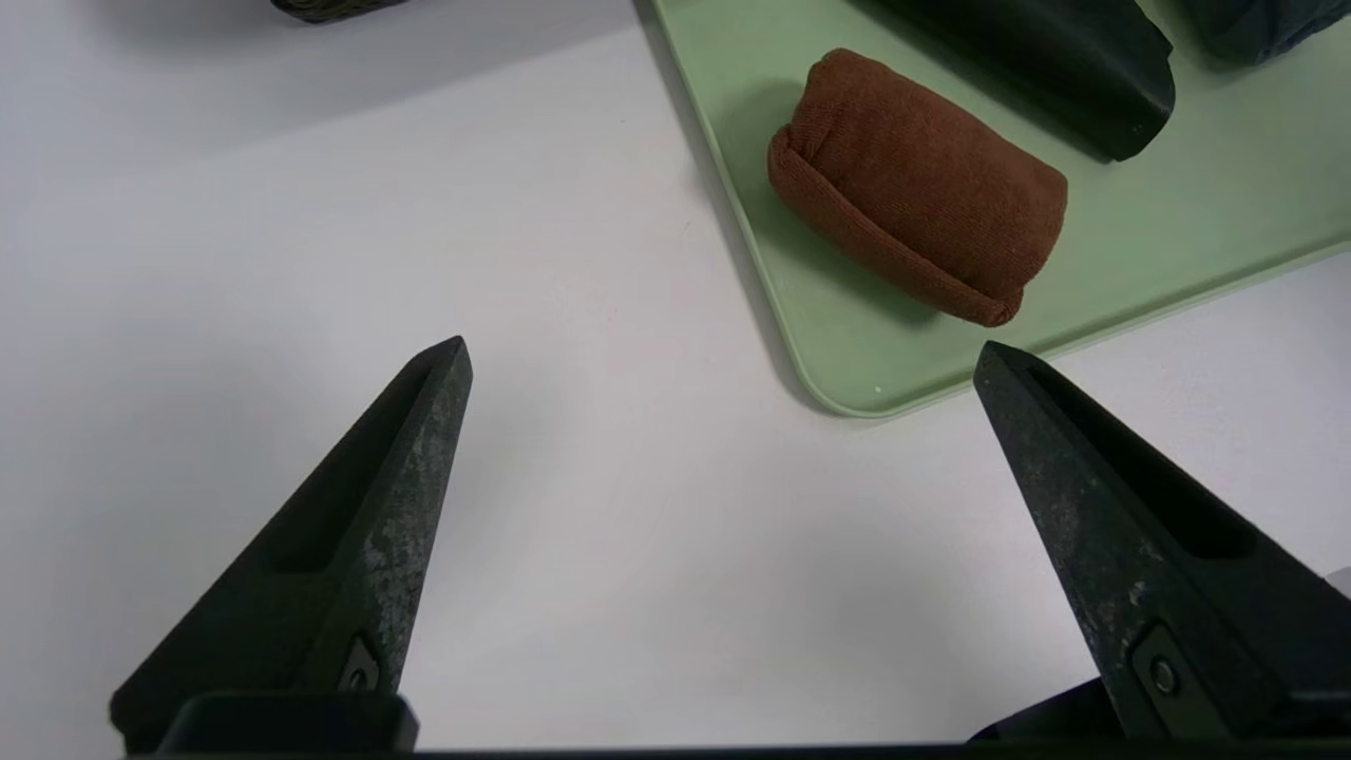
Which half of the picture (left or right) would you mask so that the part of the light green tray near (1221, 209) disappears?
right

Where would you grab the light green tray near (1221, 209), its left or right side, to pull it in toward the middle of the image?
left

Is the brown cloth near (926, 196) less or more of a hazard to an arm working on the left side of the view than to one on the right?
less

